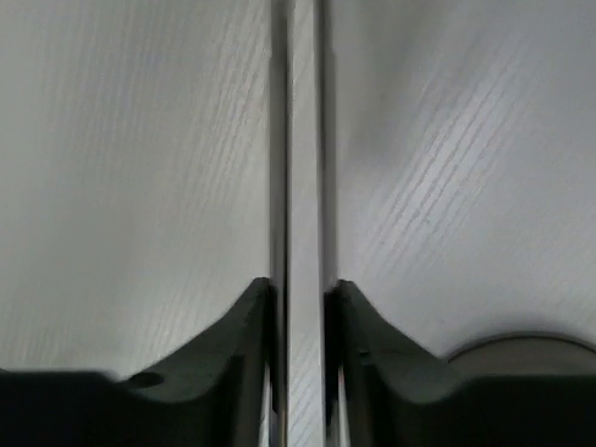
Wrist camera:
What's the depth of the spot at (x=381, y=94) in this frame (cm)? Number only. 18.3
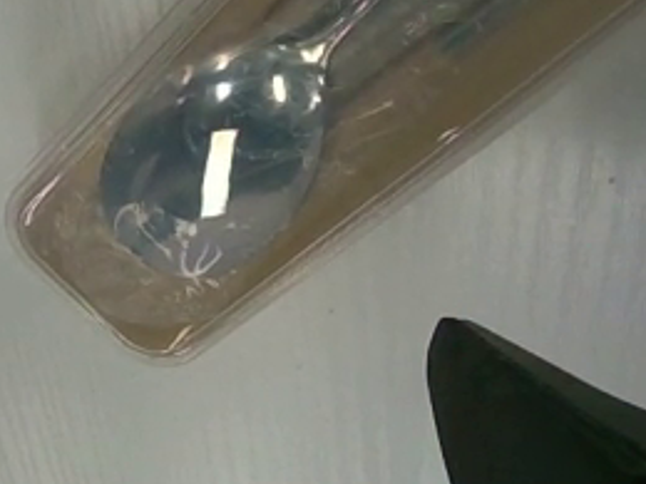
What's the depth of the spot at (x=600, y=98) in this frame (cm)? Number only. 17.8
